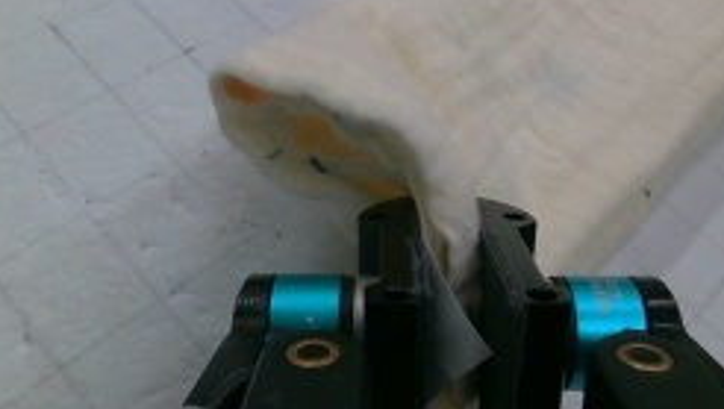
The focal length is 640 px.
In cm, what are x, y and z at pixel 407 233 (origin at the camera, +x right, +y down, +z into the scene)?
(0.6, 0.4, 8.9)

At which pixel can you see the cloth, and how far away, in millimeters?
[640,60], 134 millimeters

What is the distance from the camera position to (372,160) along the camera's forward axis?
0.10 meters

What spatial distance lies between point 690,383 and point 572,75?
0.254 feet

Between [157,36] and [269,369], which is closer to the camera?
[269,369]

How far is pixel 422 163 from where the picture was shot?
9.3cm

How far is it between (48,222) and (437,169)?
0.255ft

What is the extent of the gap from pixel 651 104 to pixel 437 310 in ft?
0.23

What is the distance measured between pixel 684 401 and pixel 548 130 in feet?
0.21

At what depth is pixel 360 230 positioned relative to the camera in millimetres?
94

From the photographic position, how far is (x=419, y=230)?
0.301ft

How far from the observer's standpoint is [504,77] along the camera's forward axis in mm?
122

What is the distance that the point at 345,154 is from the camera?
102mm

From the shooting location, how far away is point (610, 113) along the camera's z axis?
0.12 meters

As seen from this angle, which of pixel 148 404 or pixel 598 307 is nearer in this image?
pixel 598 307

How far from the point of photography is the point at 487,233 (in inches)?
3.50

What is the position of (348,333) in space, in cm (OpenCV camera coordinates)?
(-0.2, 1.6, 7.8)

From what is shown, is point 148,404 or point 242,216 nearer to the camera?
point 148,404
